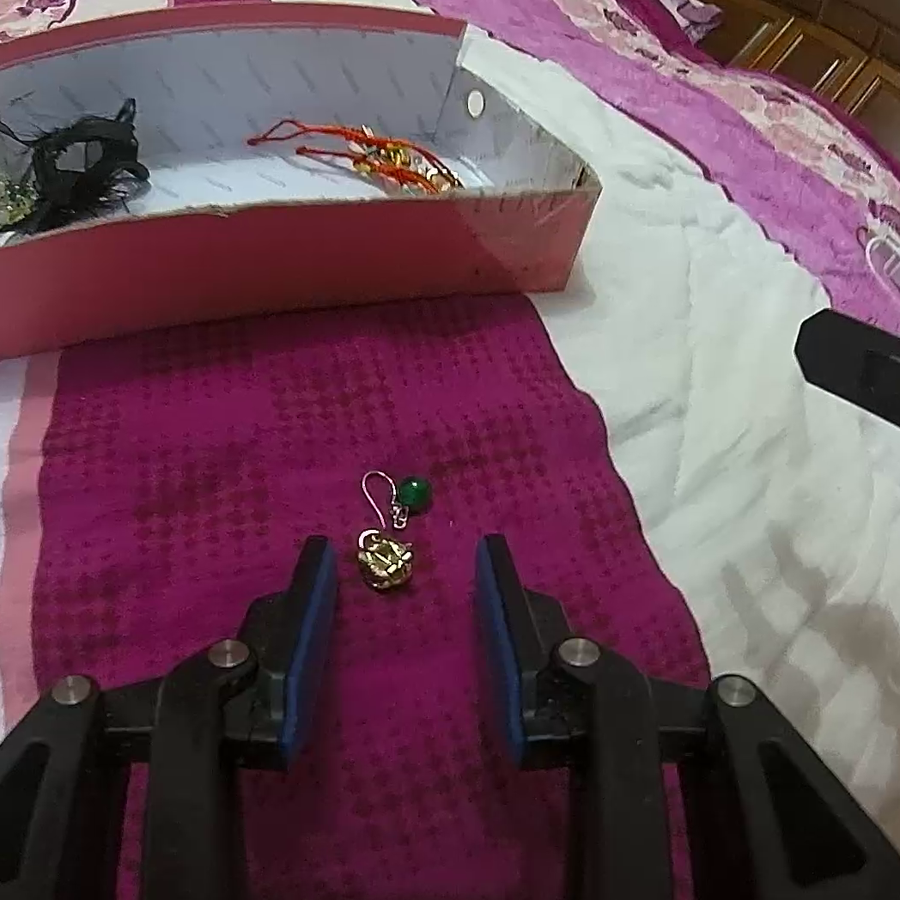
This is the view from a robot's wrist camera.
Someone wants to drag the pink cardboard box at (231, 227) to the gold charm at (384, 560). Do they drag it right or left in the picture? right
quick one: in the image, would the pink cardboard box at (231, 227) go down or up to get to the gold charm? down
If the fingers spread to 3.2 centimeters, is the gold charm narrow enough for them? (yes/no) yes
